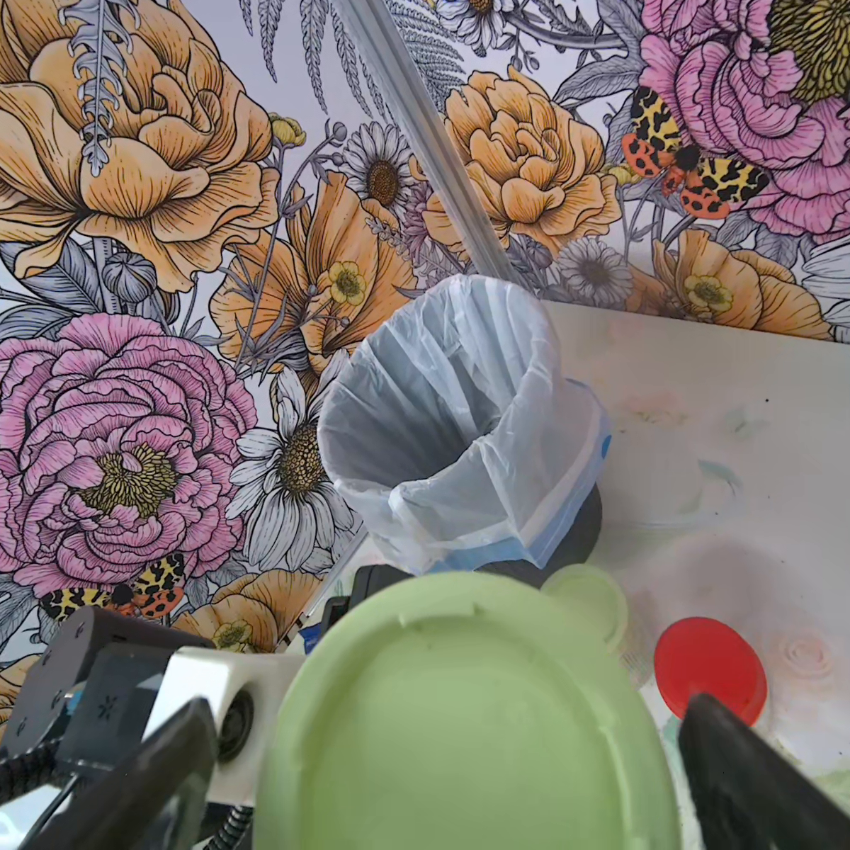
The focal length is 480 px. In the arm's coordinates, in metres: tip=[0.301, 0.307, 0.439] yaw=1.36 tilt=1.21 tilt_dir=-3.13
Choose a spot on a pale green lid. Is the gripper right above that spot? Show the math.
Pale green lid: at (589, 599)
Going straight down, the gripper lands at: (713, 827)
Gap right in the picture ~ -0.036 m
Gap up in the picture ~ 0.135 m
Picture right, in the arm's axes = (cos(yaw), sin(yaw)) = (cos(1.36), sin(1.36)) = (0.209, 0.978)
Picture up, in the arm's axes = (-sin(yaw), cos(yaw)) = (-0.978, 0.209)
Move = gap right * picture right + gap up * picture up = -0.036 * (0.209, 0.978) + 0.135 * (-0.978, 0.209) = (-0.140, -0.007) m
Goal = tip + move = (0.301, 0.307) + (-0.140, -0.007) = (0.161, 0.300) m
Length of the move = sqrt((-0.140)**2 + (-0.007)**2) = 0.140 m
Lined up (within 0.02 m)? 0.140 >= 0.02, so no
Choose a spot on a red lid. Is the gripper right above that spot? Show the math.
Red lid: at (710, 666)
Going straight down, the gripper lands at: (713, 827)
Gap right in the picture ~ 0.037 m
Gap up in the picture ~ 0.079 m
Picture right, in the arm's axes = (cos(yaw), sin(yaw)) = (cos(1.36), sin(1.36)) = (0.209, 0.978)
Picture up, in the arm's axes = (-sin(yaw), cos(yaw)) = (-0.978, 0.209)
Move = gap right * picture right + gap up * picture up = 0.037 * (0.209, 0.978) + 0.079 * (-0.978, 0.209) = (-0.070, 0.053) m
Goal = tip + move = (0.301, 0.307) + (-0.070, 0.053) = (0.231, 0.360) m
Length of the move = sqrt((-0.070)**2 + 0.053**2) = 0.088 m
Lined up (within 0.02 m)? 0.088 >= 0.02, so no
